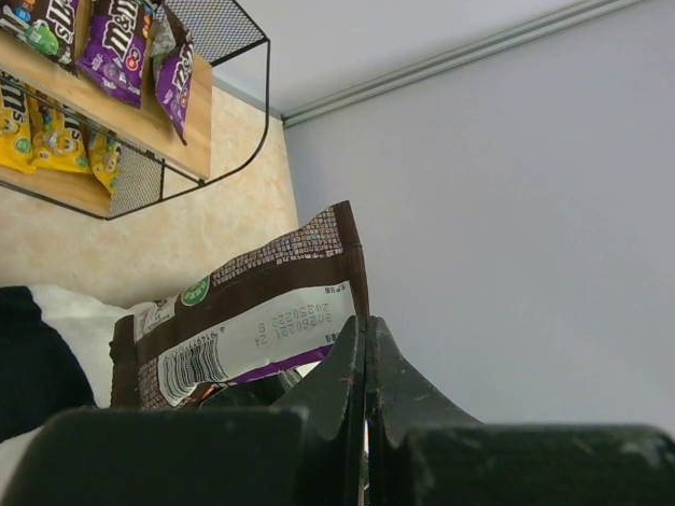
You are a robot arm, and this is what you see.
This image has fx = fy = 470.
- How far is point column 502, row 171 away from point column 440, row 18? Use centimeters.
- approximately 30.6 cm
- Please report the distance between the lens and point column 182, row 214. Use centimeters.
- approximately 70.8 cm
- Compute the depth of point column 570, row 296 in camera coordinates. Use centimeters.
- approximately 83.6 cm
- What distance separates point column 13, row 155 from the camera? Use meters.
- approximately 0.476 m
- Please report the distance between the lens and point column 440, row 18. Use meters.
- approximately 0.828 m
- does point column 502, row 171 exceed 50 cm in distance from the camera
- yes
